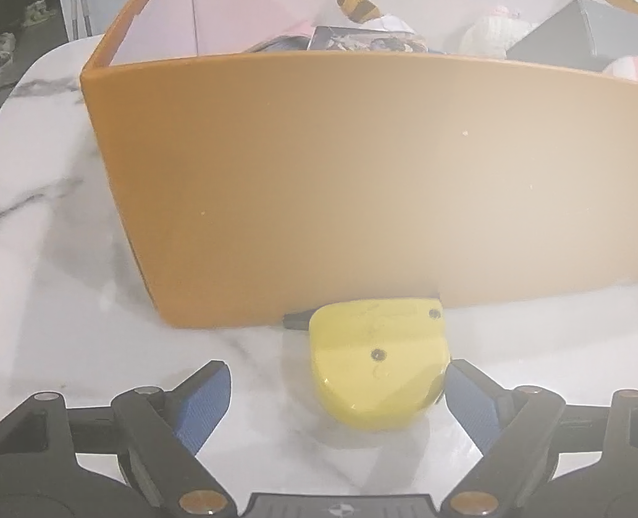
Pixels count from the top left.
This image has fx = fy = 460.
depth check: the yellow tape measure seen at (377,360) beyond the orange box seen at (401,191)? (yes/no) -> Yes.
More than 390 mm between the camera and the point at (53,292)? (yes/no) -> No.
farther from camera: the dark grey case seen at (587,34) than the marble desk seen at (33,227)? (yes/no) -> No.
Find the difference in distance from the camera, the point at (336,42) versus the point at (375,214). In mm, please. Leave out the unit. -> 58
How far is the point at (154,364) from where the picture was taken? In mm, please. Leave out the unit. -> 178
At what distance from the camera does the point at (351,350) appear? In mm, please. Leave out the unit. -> 165
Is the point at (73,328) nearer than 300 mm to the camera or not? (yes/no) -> Yes.
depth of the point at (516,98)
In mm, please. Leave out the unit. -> 116
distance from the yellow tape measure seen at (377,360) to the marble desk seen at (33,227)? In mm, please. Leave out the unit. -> 200
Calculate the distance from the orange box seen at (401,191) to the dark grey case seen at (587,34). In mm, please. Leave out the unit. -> 120
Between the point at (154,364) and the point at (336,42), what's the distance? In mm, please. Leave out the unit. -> 167
